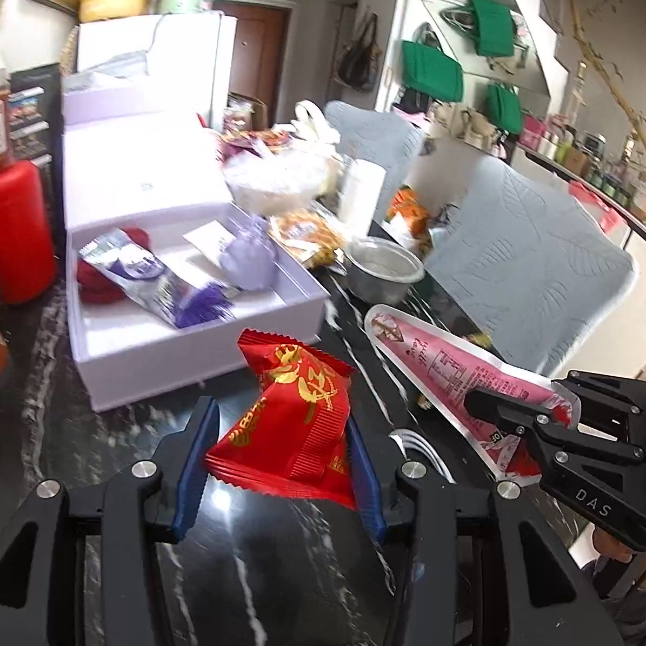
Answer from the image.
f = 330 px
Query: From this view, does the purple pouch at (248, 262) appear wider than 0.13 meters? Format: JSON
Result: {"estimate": false}
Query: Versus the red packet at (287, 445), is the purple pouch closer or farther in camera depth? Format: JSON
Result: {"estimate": "farther"}
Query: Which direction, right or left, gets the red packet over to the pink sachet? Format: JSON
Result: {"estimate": "right"}
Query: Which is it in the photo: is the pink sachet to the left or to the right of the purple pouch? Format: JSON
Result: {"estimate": "right"}
